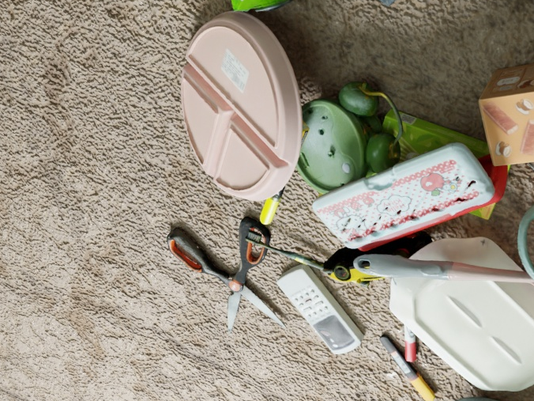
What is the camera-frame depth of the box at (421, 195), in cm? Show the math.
Opposite edges: (333, 235), (507, 167)
True span parallel to the image plane ≈ 20.9 cm
Apparent span = √((507 − 333)² + (235 − 167)²) = 187 px
Focal length ≈ 720 px
Distance = focal length × true span / apparent span = 720 × 20.9 / 187 = 80.5 cm
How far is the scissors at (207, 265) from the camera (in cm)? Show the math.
Opposite edges: (254, 218), (268, 317)
True span parallel to the image plane ≈ 14.9 cm
Apparent span = √((268 − 254)² + (317 − 218)²) = 100 px
Distance = focal length × true span / apparent span = 720 × 14.9 / 100 = 107.3 cm
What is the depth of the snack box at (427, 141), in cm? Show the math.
Opposite edges: (382, 122), (495, 206)
True span parallel to the image plane ≈ 16.8 cm
Apparent span = √((495 − 382)² + (206 − 122)²) = 141 px
Distance = focal length × true span / apparent span = 720 × 16.8 / 141 = 85.8 cm
